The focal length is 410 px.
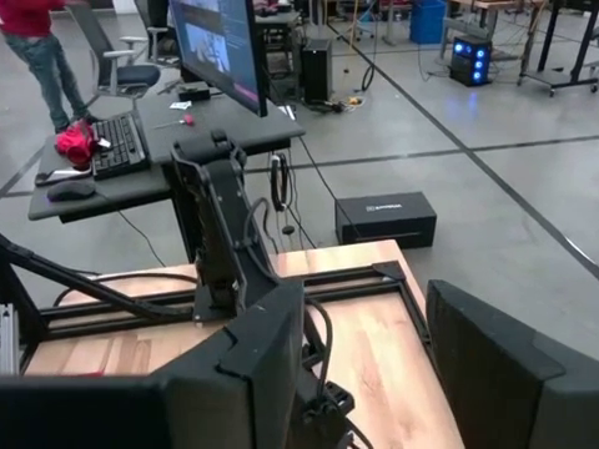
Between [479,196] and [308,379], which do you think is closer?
[308,379]

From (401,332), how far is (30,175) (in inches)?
127.72

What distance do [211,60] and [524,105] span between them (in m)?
3.86

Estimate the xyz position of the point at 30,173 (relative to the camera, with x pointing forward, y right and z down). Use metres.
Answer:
(3.125, -1.990, -0.375)

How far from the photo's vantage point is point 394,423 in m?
0.62

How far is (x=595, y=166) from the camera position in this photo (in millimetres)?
2914

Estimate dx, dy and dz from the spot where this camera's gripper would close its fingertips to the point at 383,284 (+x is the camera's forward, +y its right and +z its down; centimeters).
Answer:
(75.5, 16.5, 11.2)

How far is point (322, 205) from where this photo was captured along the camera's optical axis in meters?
2.68

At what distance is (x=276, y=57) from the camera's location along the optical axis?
446.2 cm

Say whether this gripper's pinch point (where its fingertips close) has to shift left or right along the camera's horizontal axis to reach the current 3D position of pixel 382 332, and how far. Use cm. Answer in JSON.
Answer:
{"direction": "right", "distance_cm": 14.3}

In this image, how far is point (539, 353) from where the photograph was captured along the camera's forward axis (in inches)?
2.45

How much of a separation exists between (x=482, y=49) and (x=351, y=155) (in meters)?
2.27

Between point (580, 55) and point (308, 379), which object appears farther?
point (580, 55)

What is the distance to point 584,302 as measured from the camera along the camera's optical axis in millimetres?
1869

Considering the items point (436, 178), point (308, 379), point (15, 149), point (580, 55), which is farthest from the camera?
point (580, 55)

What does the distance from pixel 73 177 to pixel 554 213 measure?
8.561 ft

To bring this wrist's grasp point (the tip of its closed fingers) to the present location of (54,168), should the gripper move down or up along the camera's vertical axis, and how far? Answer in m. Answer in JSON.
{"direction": "up", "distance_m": 0.187}

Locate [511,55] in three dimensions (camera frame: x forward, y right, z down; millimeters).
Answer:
(4698, 2559, -2045)

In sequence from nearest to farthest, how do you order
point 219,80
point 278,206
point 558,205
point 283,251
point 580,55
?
1. point 219,80
2. point 278,206
3. point 283,251
4. point 558,205
5. point 580,55

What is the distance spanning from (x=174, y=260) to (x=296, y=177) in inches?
44.75

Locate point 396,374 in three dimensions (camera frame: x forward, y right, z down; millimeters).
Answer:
(696, 170, 264)

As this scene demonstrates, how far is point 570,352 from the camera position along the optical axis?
0.06 metres

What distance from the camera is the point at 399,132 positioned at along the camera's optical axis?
3551 mm

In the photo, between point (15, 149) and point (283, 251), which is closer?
point (283, 251)

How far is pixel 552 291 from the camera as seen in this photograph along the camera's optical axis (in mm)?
1942

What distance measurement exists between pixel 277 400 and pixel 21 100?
5506 millimetres

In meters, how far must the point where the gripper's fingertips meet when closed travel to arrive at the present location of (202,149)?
0.48
